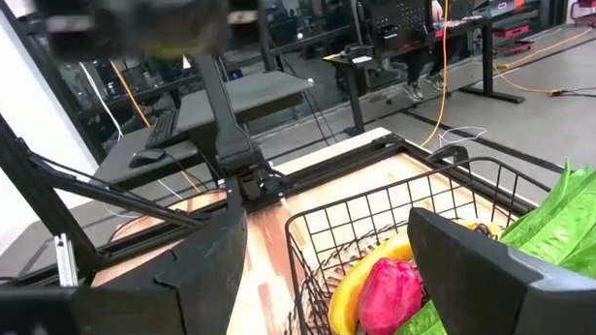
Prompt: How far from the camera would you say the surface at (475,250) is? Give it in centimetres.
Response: 7.1 cm.

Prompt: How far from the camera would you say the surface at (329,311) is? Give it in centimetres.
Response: 37.0 cm.

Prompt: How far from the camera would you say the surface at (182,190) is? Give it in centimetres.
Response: 266.7 cm.

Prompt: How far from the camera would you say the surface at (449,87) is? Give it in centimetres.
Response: 342.6 cm.

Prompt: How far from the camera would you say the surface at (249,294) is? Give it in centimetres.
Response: 48.7 cm.

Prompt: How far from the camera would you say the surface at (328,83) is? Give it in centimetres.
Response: 369.1 cm.

